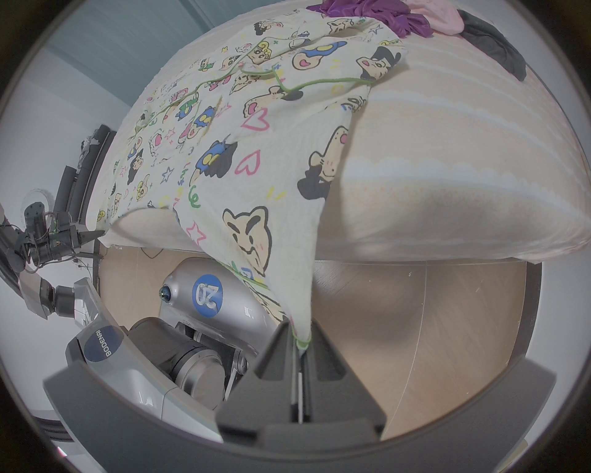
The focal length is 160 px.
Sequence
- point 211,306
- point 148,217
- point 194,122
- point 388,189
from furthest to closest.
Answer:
point 211,306, point 148,217, point 194,122, point 388,189

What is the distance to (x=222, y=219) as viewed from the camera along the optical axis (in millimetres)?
106

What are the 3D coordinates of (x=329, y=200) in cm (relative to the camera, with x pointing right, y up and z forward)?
(2.5, 2.6, 11.2)

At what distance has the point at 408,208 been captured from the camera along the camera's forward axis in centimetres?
9.6

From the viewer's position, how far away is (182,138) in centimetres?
15.6

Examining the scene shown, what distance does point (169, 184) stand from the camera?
0.15 meters

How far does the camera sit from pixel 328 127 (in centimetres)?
9.2

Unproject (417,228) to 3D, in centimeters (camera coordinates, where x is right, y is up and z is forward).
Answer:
(9.4, 0.6, 10.4)

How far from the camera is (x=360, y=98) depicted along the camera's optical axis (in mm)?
98

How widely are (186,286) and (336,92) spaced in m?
0.46

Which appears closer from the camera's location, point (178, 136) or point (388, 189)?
point (388, 189)

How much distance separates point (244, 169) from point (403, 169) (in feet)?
0.36

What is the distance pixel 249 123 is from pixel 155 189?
15.3 cm

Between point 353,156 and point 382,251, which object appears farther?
point 382,251

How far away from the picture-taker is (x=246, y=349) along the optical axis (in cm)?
27.8

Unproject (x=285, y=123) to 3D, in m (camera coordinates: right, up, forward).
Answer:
(-0.007, 0.087, 0.107)

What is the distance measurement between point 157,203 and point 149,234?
0.433 ft

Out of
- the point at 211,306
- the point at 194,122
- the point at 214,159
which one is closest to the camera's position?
the point at 214,159

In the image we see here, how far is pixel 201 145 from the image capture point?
0.447 ft

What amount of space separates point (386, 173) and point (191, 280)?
1.402 ft

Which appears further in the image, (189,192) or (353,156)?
(189,192)

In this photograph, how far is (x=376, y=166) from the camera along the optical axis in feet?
0.32

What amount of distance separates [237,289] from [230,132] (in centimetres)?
27.8
